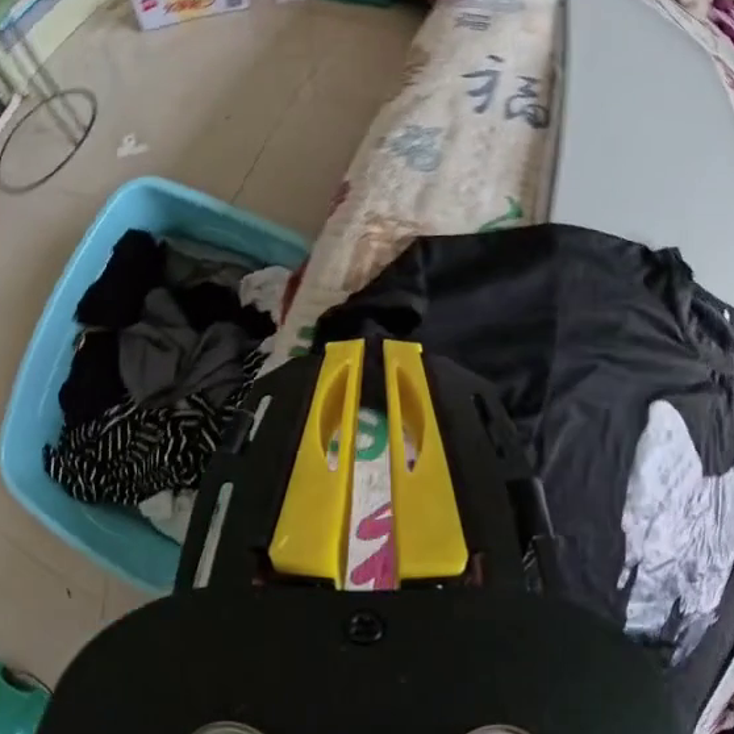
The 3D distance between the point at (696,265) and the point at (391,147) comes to 363 mm.
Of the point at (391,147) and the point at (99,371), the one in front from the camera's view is the point at (391,147).
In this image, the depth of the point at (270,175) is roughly 743 mm.
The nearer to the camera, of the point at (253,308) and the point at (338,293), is the point at (338,293).
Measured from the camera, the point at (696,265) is 302 mm away.
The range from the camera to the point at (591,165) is 299 mm.
